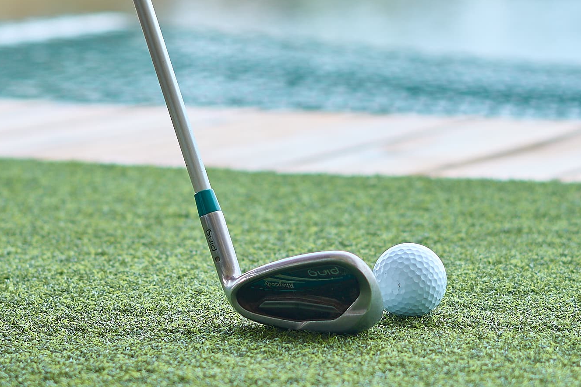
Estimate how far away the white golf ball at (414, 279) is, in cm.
186.8
